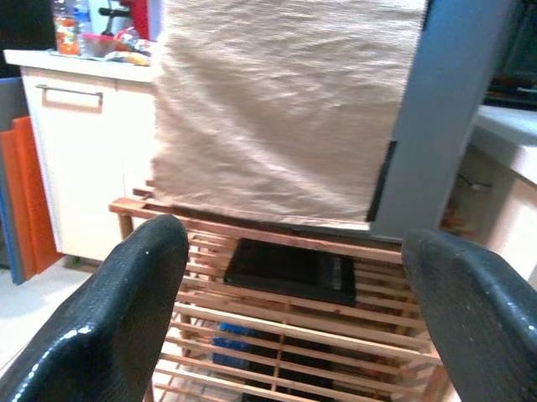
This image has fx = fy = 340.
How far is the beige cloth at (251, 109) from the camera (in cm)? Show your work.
Actual span ≈ 29.8 cm
Edges: (156, 106), (396, 114)
Span in the image = √((396 - 156)² + (114 - 106)²) = 240 px
Distance = focal length · actual span / span in the image = 340 · 29.8 / 240 = 42.2 cm
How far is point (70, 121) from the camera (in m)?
1.024
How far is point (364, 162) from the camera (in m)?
0.447
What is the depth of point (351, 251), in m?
0.489
